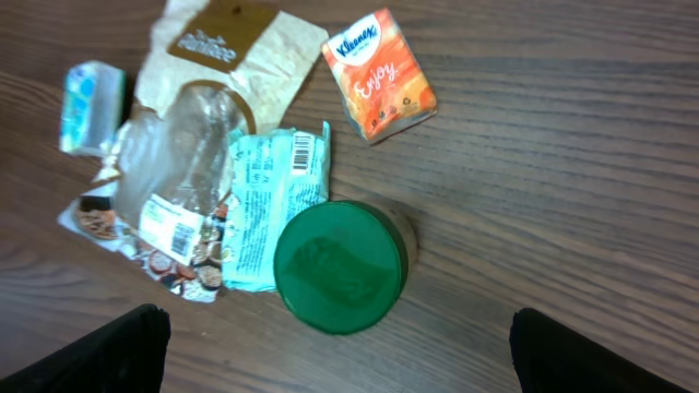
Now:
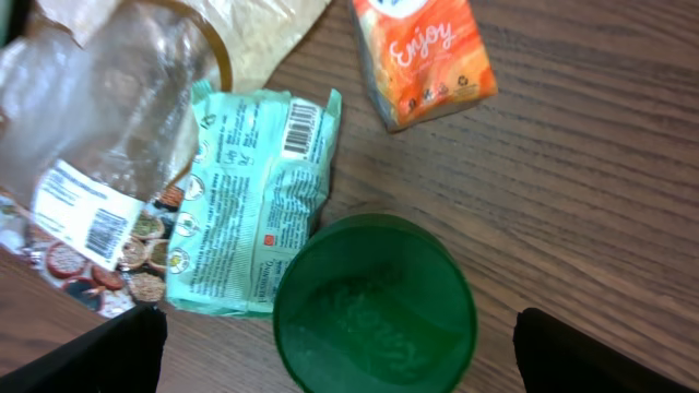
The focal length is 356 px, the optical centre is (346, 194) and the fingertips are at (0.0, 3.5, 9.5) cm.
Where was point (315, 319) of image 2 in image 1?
[299, 270]
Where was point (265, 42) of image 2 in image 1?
[275, 96]
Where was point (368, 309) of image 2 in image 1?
[331, 259]
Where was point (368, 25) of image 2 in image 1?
[338, 74]
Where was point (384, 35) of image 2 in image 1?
[349, 78]
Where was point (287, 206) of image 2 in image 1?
[298, 209]
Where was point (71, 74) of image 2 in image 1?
[157, 138]
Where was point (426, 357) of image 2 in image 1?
[370, 287]
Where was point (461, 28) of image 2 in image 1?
[402, 64]
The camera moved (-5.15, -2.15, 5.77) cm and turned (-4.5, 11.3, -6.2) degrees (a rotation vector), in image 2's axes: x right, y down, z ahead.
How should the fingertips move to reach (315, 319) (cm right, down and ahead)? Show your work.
In image 1: (299, 270)
Lens distortion: small
Corrected for the turn = (299, 270) rotated by (4.5, -11.3, 6.2) degrees = (219, 235)
Shift in x = 219 - 315 = -96 px
Pixels from centre = 219 - 346 = -127 px
Depth = (focal length * move right - pixels from centre * move ahead) / shift = (356 * (-5.15) - (-127) * 5.77) / (-96) = (-1833.4 - (-732.79)) / (-96) = -1100.61 / (-96) = 11.5 cm
Right of the camera = (x - centre x) * depth / focal length = (315 - 346) * 11.5 / 356 = -1.0 cm
Down from the camera = (y - centre y) * depth / focal length = (319 - 194) * 11.5 / 356 = 4.0 cm
Offset = (right, down, depth) - fingertips = (-1.0, 4.0, 11.5) - (0.0, 3.5, 9.5) = (-1.0, 0.5, 2.0) cm
Between the fingers? no
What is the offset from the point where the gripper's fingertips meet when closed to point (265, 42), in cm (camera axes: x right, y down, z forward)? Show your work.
In image 1: (275, 96)
Lens distortion: small
Corrected for the turn = (275, 96) rotated by (4.5, -11.3, 6.2) degrees = (209, 46)
Shift in x = 209 - 265 = -56 px
Pixels from centre = 209 - 346 = -137 px
Depth = (focal length * move right - pixels from centre * move ahead) / shift = (356 * (-5.15) - (-137) * 5.77) / (-56) = (-1833.4 - (-790.49)) / (-56) = -1042.91 / (-56) = 18.6 cm
Right of the camera ≈ -4.2 cm
Down from the camera ≈ -8.1 cm
Offset = (right, down, depth) - fingertips = (-4.2, -8.1, 18.6) - (0.0, 3.5, 9.5) = (-4.2, -11.6, 9.1) cm
Between the fingers? no
